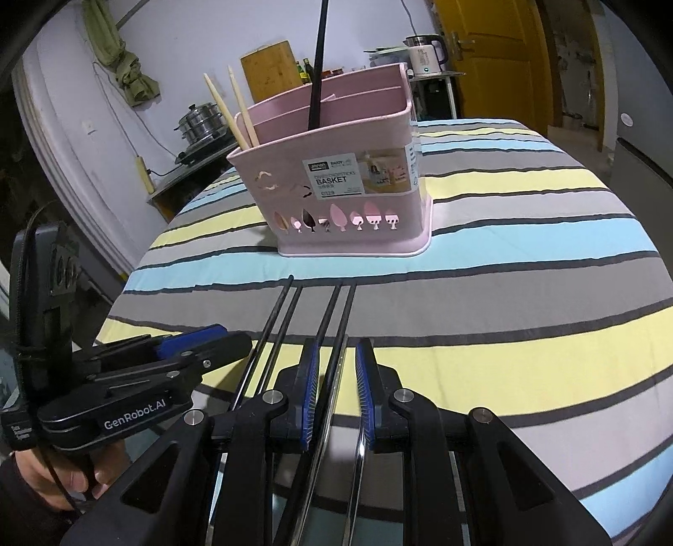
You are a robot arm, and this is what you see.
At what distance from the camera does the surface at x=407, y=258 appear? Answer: 19 cm.
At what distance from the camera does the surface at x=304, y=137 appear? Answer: 15 cm.
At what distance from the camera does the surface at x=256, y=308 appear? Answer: 21 cm.
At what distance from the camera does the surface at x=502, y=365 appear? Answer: 12 cm.
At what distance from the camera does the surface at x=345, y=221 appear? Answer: 20 cm.
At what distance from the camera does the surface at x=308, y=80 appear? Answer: 118 cm.
